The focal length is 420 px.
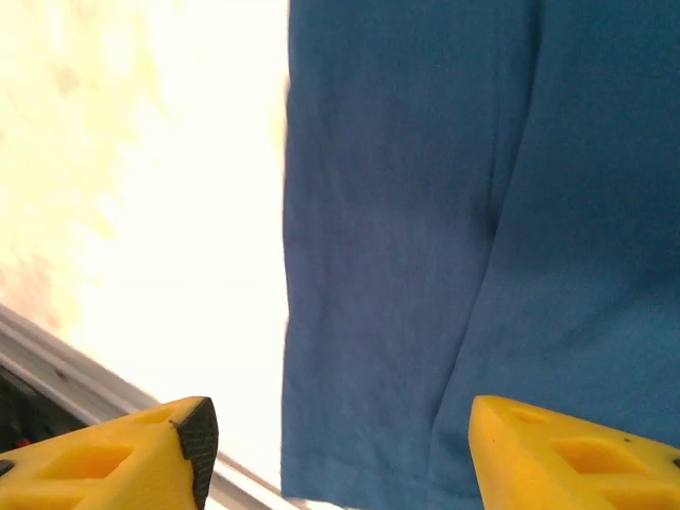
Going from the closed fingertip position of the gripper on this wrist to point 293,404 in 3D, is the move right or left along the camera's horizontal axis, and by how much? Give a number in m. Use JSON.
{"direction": "left", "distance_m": 0.026}

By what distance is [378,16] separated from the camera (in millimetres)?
189

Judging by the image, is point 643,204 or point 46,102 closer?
point 643,204

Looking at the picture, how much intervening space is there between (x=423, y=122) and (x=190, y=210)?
0.151m

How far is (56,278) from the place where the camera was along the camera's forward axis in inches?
12.68

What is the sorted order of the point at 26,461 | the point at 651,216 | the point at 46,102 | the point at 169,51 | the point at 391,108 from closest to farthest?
the point at 26,461
the point at 651,216
the point at 391,108
the point at 169,51
the point at 46,102

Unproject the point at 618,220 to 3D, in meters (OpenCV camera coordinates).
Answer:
(0.106, -0.015, 0.157)

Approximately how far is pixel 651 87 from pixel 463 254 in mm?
91

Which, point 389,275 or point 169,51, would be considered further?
point 169,51

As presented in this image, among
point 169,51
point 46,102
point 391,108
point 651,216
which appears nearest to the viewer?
point 651,216

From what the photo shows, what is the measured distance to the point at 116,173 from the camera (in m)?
0.284

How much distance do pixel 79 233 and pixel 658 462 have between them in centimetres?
34.6

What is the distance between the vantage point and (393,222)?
198 millimetres

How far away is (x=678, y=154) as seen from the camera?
14.8cm

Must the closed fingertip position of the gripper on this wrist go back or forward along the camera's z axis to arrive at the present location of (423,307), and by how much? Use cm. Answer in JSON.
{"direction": "forward", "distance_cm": 10.2}

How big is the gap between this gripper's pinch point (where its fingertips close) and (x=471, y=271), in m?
0.112

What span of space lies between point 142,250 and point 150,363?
7.8 centimetres

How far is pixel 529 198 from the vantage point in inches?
6.67

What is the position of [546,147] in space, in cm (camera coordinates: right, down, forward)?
(8.3, -4.5, 16.6)

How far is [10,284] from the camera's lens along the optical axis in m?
0.351

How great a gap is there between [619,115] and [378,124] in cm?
9.7

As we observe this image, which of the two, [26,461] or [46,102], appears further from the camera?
[46,102]

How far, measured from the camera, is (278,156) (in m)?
0.227

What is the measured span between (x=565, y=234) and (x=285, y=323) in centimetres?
14.6

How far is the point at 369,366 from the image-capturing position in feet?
0.692

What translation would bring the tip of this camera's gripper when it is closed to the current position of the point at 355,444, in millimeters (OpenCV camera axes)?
(7, 62, 125)

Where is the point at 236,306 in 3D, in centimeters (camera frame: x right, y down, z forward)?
(-6.1, 2.8, 24.8)
